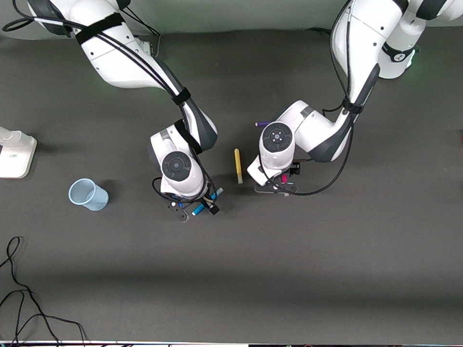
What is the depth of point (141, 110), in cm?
122.3
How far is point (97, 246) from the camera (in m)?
1.04
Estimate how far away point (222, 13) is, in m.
1.27
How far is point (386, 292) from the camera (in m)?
0.96
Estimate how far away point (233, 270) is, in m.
1.00
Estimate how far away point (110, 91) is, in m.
1.26
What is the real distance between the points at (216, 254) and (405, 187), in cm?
67.7
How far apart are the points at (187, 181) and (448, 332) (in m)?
0.87
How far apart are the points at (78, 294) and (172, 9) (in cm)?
109.5
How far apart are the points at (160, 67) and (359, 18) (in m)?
0.43
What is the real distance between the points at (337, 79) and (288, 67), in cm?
20.0
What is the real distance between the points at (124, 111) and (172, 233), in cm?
53.0
